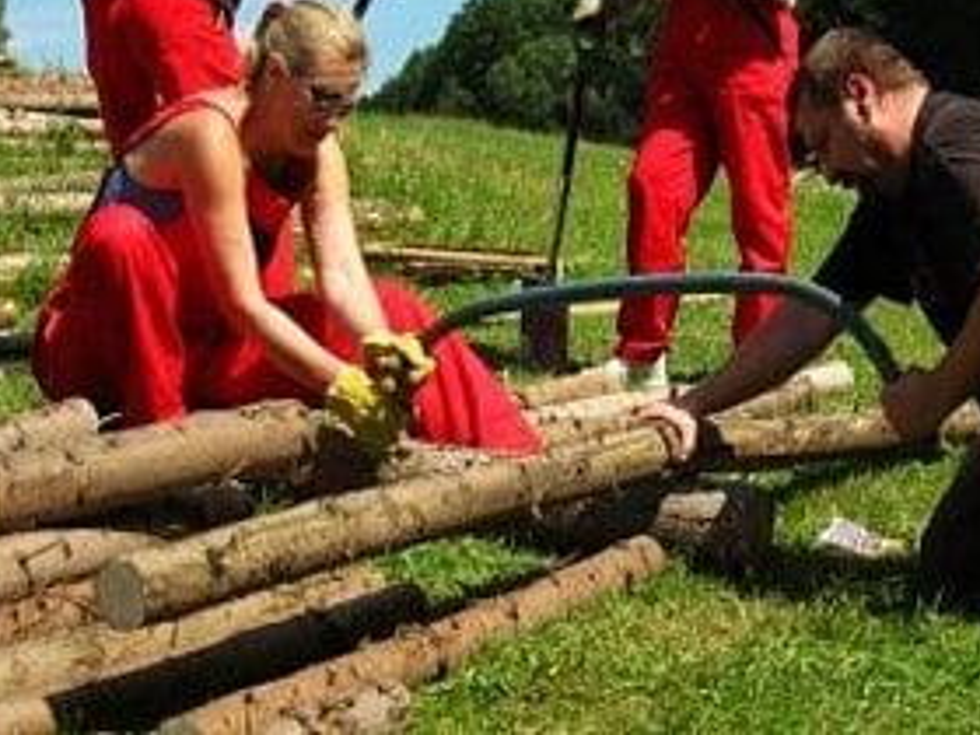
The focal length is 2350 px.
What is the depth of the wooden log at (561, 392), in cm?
810.2
